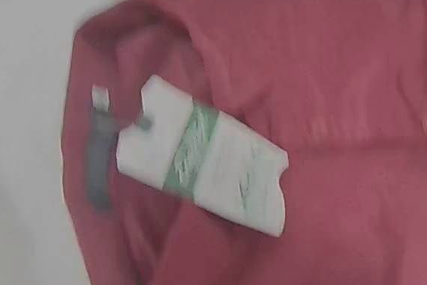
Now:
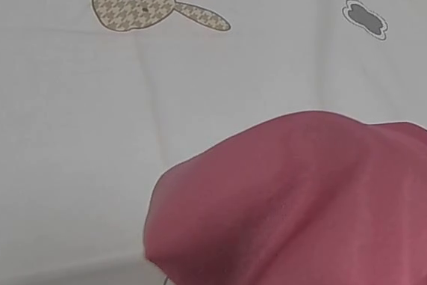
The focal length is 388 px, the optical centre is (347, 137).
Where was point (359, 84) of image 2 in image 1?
out of view
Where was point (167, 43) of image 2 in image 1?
out of view
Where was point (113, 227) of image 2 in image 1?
out of view
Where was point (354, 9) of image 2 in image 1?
out of view
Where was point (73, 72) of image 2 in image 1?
out of view
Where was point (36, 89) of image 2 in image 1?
out of view
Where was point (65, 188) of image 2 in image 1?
out of view
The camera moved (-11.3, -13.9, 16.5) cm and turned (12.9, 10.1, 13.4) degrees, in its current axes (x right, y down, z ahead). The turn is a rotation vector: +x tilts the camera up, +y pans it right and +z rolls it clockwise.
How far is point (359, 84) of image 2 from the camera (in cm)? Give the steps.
Match in image 1: out of view, so can't triangulate
Estimated depth: about 25.8 cm
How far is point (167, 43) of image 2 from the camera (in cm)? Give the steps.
Match in image 1: out of view, so can't triangulate
Estimated depth: about 19.0 cm
